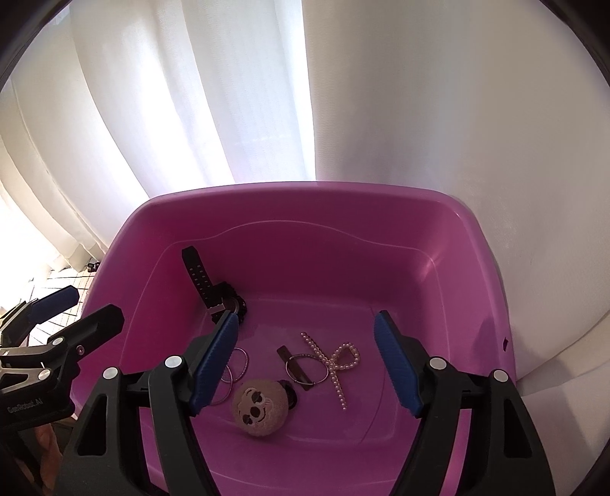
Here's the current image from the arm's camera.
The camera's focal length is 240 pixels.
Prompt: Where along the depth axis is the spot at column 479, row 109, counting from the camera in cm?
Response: Looking through the camera, the spot at column 479, row 109 is about 10.6 centimeters away.

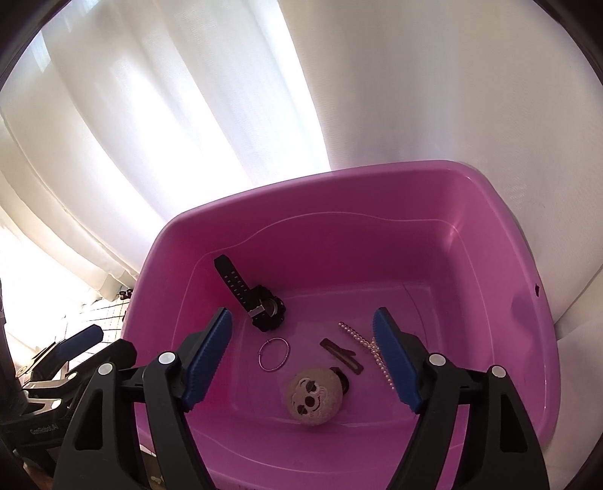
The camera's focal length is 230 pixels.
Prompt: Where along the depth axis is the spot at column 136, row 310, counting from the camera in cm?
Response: Looking through the camera, the spot at column 136, row 310 is about 19.0 centimeters away.

